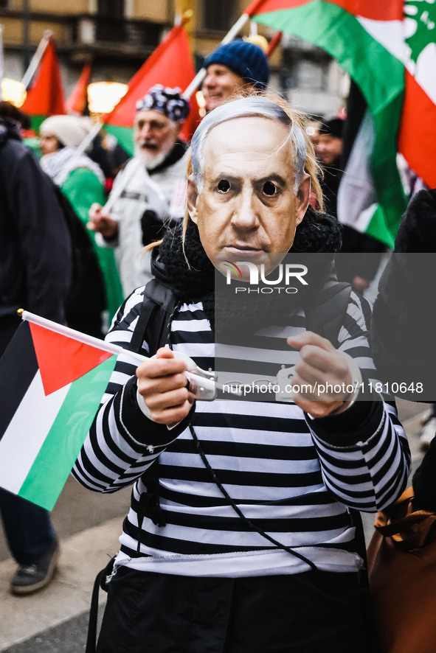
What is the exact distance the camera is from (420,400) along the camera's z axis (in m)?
1.21

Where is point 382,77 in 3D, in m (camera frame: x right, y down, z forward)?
(0.59, -0.90, 2.69)

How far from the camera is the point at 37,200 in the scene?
9.16 feet

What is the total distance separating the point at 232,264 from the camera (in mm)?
1223

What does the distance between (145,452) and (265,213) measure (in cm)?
43

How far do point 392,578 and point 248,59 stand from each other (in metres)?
2.69

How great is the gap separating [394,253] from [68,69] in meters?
27.9

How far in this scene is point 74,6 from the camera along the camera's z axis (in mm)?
27328

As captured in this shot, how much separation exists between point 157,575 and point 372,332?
571 millimetres

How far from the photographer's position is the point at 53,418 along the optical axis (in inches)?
50.2

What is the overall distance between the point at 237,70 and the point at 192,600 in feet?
8.82

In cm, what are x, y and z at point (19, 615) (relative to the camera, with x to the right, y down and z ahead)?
(-73, 107, 276)

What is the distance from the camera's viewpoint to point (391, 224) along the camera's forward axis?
9.45 feet

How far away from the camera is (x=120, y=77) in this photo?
28078mm

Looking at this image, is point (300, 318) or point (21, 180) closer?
point (300, 318)

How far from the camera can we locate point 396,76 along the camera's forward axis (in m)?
2.65

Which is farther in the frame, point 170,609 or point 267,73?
point 267,73

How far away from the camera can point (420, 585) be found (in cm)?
124

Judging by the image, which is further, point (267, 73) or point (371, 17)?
point (267, 73)

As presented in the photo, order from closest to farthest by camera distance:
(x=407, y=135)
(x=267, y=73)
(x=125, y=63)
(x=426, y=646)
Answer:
(x=426, y=646)
(x=407, y=135)
(x=267, y=73)
(x=125, y=63)

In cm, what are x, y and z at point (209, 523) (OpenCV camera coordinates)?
(-1, 34, 130)

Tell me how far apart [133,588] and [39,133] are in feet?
23.3

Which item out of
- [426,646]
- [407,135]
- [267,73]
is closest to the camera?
[426,646]
